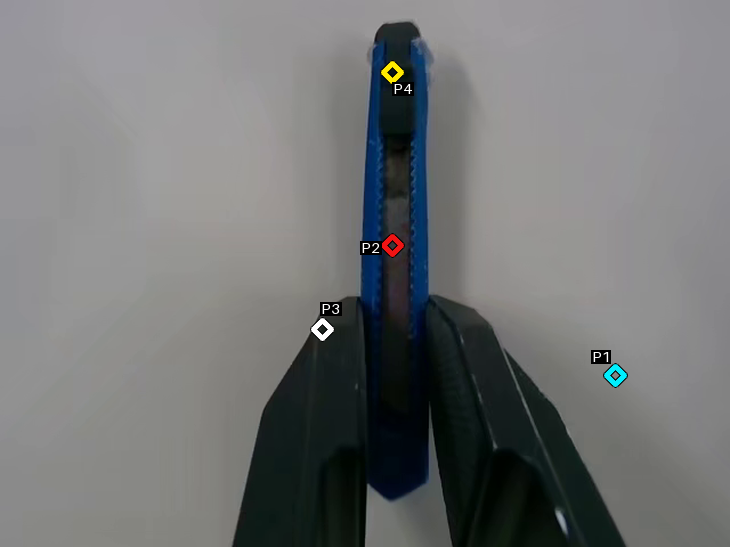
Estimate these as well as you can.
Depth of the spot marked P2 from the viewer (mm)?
94 mm
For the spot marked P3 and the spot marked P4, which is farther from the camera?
the spot marked P4
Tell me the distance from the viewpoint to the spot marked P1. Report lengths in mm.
93 mm
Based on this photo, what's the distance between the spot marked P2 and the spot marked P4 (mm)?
41 mm
